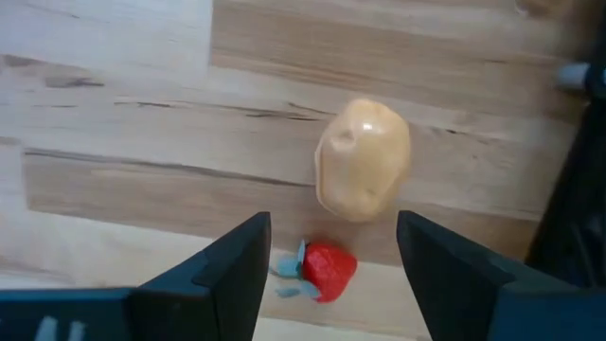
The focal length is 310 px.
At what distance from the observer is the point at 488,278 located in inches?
2.43

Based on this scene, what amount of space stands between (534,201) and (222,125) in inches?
7.32

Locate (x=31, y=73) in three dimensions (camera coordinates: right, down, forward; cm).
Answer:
(-14.6, -5.3, 16.1)

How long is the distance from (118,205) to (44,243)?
0.190ft

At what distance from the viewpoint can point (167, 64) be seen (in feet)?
0.524

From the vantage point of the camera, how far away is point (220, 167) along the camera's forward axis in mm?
175

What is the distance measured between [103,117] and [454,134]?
19.4cm

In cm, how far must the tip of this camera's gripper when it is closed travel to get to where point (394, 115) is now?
6.9

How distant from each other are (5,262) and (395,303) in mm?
253

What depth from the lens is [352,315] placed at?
204mm

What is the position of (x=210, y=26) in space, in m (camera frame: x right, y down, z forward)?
(-0.049, -0.074, 0.155)

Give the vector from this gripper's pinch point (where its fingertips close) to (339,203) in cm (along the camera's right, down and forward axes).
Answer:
(0.5, -0.4, 4.0)

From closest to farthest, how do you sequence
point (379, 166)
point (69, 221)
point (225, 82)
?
point (379, 166) → point (225, 82) → point (69, 221)

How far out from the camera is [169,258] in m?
0.192

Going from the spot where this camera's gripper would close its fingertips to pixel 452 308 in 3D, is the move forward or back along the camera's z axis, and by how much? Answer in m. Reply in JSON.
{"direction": "back", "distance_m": 0.036}

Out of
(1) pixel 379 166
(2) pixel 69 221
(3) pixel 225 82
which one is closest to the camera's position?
(1) pixel 379 166

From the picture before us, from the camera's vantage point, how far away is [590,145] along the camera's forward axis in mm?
161

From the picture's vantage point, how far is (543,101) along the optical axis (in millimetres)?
164

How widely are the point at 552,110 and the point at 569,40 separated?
0.035 meters

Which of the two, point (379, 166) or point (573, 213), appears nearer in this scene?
point (379, 166)

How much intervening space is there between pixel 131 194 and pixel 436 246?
0.560 feet

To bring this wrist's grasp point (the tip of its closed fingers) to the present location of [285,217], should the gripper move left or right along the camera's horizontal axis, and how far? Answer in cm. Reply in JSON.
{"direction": "left", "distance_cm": 2.3}

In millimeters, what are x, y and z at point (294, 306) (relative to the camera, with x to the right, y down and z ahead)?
(-8, 89, 203)

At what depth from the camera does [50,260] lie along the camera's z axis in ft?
0.635

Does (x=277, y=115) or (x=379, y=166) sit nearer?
(x=379, y=166)

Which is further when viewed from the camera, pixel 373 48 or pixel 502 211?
pixel 502 211

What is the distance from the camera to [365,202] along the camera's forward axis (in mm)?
148
